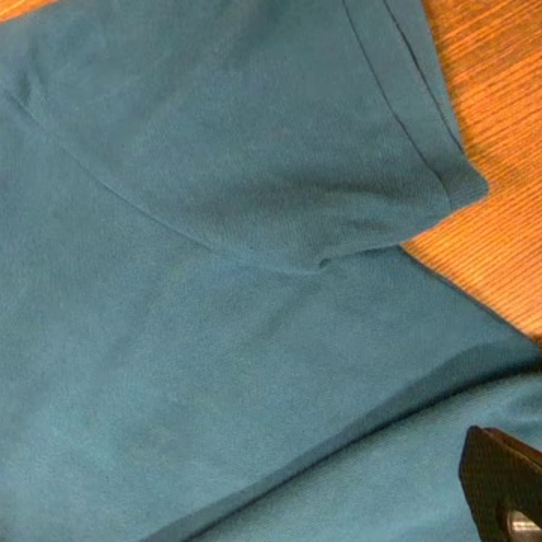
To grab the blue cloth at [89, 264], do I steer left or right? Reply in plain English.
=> Easy: left.
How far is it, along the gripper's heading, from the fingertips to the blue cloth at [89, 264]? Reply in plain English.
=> Around 155 mm to go.
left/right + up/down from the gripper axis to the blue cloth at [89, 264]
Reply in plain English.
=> It's 76 mm left and 29 mm down.
